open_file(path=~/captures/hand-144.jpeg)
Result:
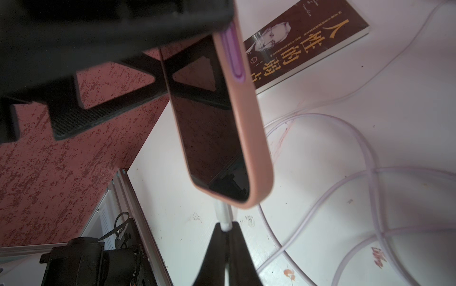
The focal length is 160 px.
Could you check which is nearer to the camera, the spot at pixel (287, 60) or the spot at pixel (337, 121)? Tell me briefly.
The spot at pixel (337, 121) is closer.
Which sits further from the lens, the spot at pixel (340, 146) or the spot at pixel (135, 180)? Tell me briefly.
The spot at pixel (135, 180) is further away.
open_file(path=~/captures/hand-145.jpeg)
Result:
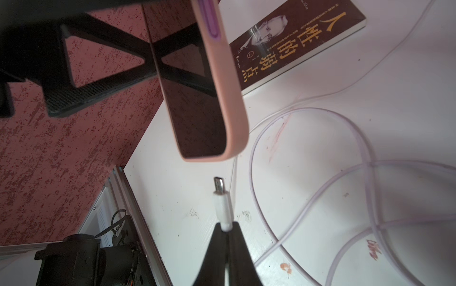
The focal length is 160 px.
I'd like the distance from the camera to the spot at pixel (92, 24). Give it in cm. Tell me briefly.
The spot at pixel (92, 24) sits about 10.4 centimeters away.
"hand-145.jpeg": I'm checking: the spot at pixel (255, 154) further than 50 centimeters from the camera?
No.
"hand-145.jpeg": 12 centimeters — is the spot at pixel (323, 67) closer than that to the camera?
No.
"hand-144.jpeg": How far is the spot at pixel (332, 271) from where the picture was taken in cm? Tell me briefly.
Looks like 17.2 centimeters.
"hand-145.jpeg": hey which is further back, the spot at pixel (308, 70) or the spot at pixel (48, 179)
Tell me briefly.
The spot at pixel (48, 179) lies farther out.
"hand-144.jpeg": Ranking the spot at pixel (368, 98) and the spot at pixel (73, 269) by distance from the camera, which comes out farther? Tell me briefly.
It's the spot at pixel (73, 269).
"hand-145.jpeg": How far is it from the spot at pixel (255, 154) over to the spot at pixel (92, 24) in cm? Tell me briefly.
About 23.0 centimeters.
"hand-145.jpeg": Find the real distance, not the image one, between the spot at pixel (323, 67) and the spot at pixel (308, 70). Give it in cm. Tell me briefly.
Looks like 2.1 centimeters.
